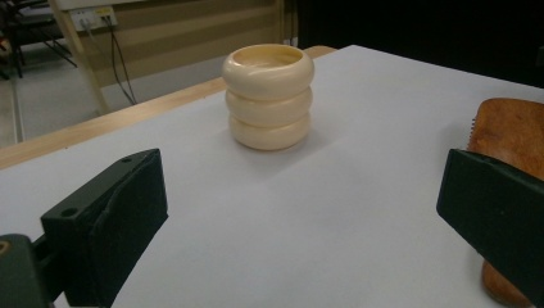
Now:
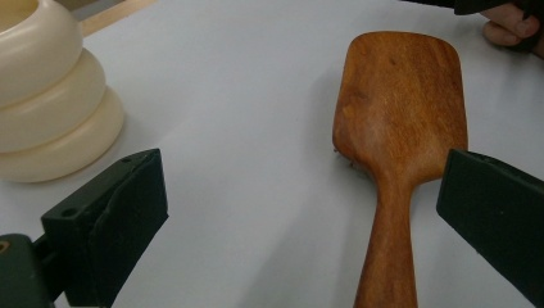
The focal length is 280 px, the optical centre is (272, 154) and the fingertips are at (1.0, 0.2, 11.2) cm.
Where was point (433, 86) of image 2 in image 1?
out of view
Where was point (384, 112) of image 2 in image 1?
[511, 146]
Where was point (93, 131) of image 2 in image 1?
[293, 129]
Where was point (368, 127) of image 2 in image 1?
[499, 153]
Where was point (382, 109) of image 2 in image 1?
[510, 144]
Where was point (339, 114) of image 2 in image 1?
[473, 144]
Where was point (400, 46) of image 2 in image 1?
[526, 109]
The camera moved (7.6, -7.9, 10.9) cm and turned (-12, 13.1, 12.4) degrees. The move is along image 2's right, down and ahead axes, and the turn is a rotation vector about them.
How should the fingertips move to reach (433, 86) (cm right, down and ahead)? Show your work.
In image 1: out of view, so can't triangulate
Depth ≈ 18.7 cm
Right of the camera ≈ 10.9 cm
Down from the camera ≈ -4.6 cm
Offset = (right, down, depth) - fingertips = (10.9, -4.6, 18.7) - (1.0, 0.2, 11.2) = (9.9, -4.8, 7.5) cm
Between the fingers? no
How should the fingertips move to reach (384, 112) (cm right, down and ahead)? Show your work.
In image 1: (511, 146)
Lens distortion: small
Without the rotation = (511, 146) rotated by (12, -13.1, -12.4) degrees = (413, 52)
Parallax in y = 52 - 112 = -60 px
Pixels from centre = 52 - 154 = -102 px
Depth = (focal length * move down - pixels from centre * move ahead) / parallax = (280 * (-7.9) - (-102) * 10.9) / (-60) = (-2212 - (-1111.8)) / (-60) = -1100.2 / (-60) = 18.3 cm
Right of the camera = (x - centre x) * depth / focal length = (384 - 272) * 18.3 / 280 = 7.3 cm
Down from the camera = (y - centre y) * depth / focal length = (112 - 154) * 18.3 / 280 = -2.7 cm
Offset = (right, down, depth) - fingertips = (7.3, -2.7, 18.3) - (1.0, 0.2, 11.2) = (6.3, -2.9, 7.1) cm
Between the fingers? no
